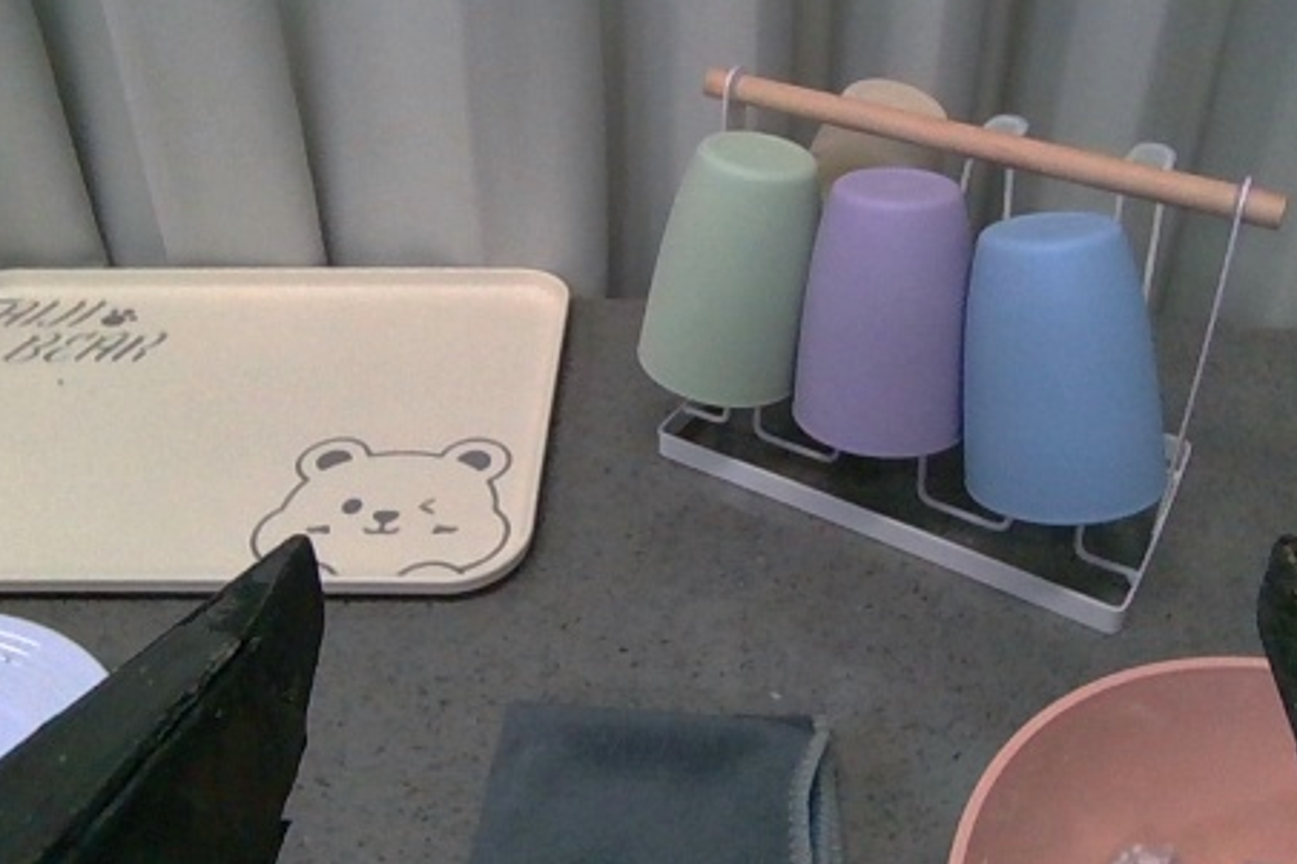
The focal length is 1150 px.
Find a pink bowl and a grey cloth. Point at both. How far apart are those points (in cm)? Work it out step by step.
Pink bowl: pixel (1169, 753), depth ≈ 33.3 cm
Grey cloth: pixel (658, 848), depth ≈ 37.5 cm
Offset in the image plane ≈ 15.8 cm
Depth offset = 37.5 − 33.3 = 4.2 cm
Distance = √(offset in the image plane² + depth offset²) = √(15.8² + 4.2²) = 16.3 cm
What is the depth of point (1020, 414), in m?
0.435
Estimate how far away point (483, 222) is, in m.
0.693
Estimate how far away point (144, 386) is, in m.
0.623
